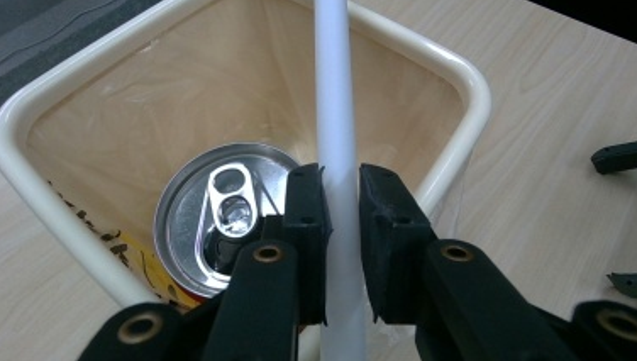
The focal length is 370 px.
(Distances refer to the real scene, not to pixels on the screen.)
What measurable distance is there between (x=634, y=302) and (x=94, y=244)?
0.32 m

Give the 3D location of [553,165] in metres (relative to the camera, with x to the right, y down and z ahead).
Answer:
(0.192, -0.013, 0.303)

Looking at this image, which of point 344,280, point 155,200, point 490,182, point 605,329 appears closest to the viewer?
point 605,329

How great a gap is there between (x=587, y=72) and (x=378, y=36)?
0.29 metres

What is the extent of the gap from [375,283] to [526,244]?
0.24m

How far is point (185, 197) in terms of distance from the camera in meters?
0.12

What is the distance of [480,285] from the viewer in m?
0.06

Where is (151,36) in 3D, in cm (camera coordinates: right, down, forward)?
(-8.1, -7.0, 17.4)

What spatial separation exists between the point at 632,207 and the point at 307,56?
0.28 m

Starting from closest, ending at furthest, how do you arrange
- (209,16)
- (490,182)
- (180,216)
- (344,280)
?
1. (344,280)
2. (180,216)
3. (209,16)
4. (490,182)

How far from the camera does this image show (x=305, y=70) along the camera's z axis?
22.7cm

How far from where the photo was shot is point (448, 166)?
13.3 cm

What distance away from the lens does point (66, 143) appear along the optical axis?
0.17 meters

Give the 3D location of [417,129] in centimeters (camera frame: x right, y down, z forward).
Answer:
(5.3, -2.7, 19.8)

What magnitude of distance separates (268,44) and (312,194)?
165 millimetres

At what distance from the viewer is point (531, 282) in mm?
261

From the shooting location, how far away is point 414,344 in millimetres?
240

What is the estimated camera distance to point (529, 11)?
15.33 inches

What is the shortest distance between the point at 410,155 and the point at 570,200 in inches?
6.54

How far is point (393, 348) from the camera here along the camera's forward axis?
0.788ft

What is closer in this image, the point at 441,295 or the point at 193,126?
the point at 441,295

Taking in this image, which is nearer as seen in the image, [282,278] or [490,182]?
[282,278]
